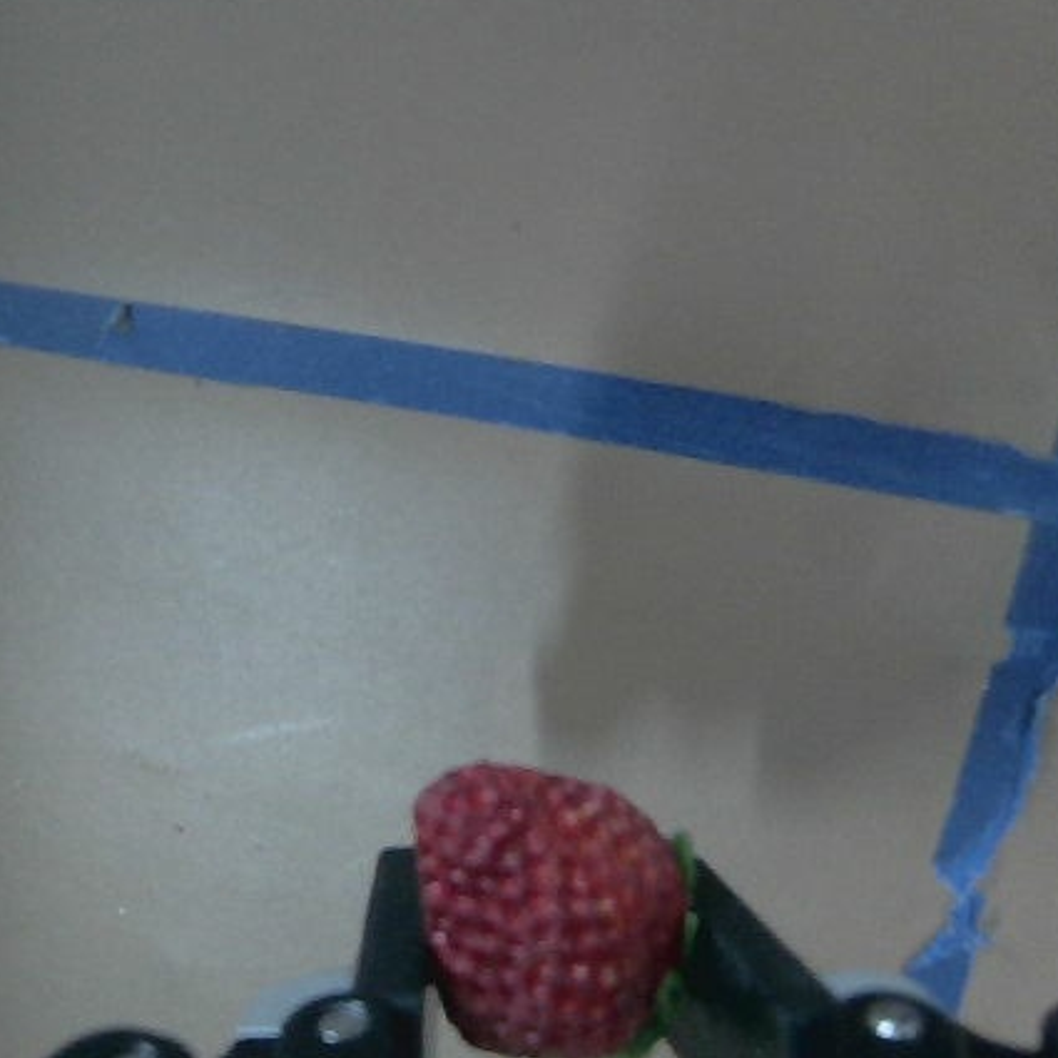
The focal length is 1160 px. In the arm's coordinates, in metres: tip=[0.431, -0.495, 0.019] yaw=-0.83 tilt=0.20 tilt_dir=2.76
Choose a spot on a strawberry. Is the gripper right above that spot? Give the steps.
Strawberry: pixel (553, 899)
Spot straight below the gripper: (549, 920)
Gap right in the picture ~ 0.004 m
Gap up in the picture ~ 0.019 m
Picture right, in the arm's axes = (cos(yaw), sin(yaw)) = (cos(-0.83), sin(-0.83)) = (0.675, -0.738)
Picture up, in the arm's axes = (-sin(yaw), cos(yaw)) = (0.738, 0.675)
Move = gap right * picture right + gap up * picture up = 0.004 * (0.675, -0.738) + 0.019 * (0.738, 0.675) = (0.017, 0.010) m
Target = tip + move = (0.431, -0.495) + (0.017, 0.010) = (0.448, -0.485) m
Distance to move = sqrt(0.017**2 + 0.010**2) = 0.01972 m
Lined up (within 0.02 m)? 0.01972 < 0.02, so yes
